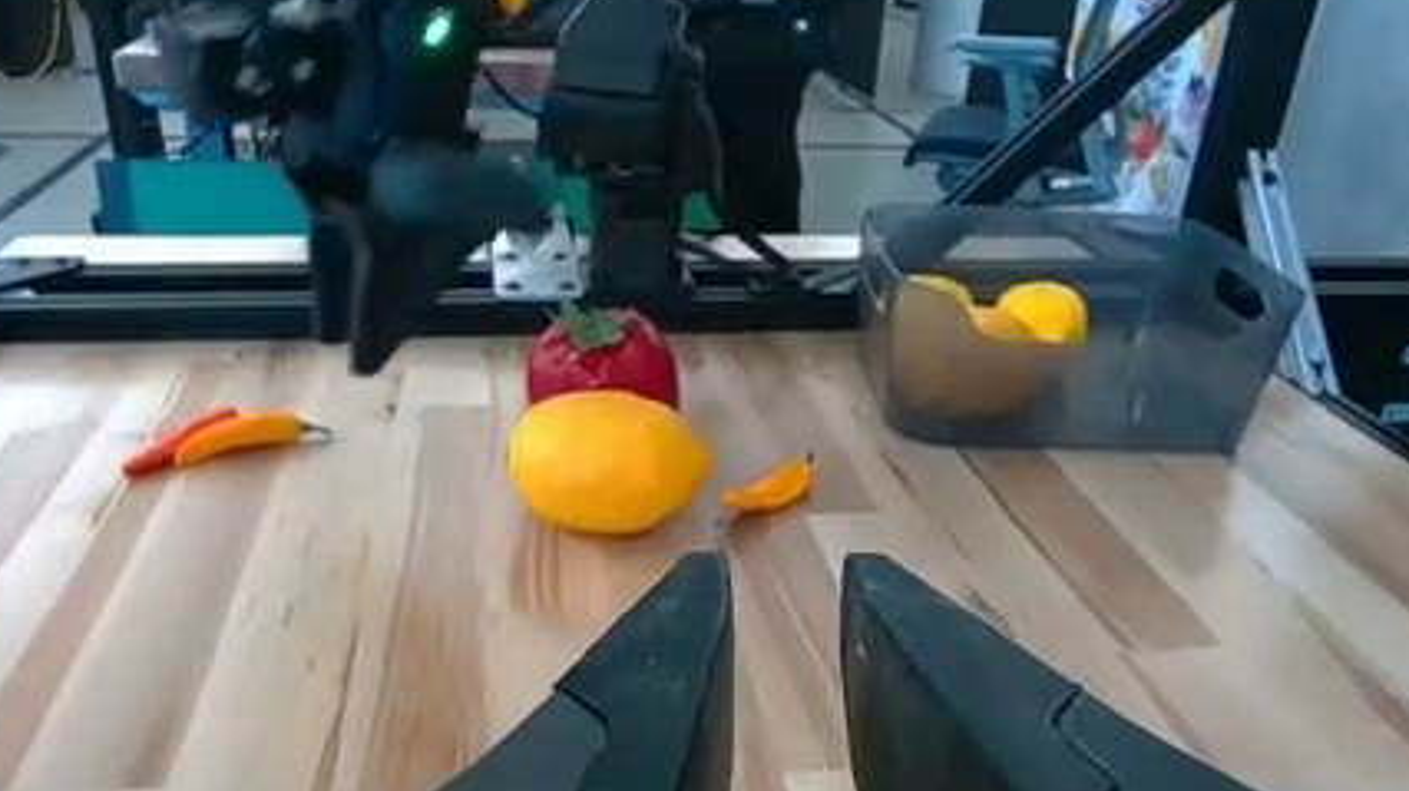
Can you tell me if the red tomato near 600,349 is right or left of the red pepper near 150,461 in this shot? right
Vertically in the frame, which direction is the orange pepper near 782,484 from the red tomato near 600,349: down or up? down
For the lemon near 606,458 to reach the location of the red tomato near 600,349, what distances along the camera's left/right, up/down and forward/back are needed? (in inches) 0.3 inches to the left, then 1.8 inches up, then 1.9 inches forward
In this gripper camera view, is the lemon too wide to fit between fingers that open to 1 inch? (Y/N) Y
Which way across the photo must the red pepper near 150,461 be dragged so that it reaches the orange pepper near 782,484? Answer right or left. right
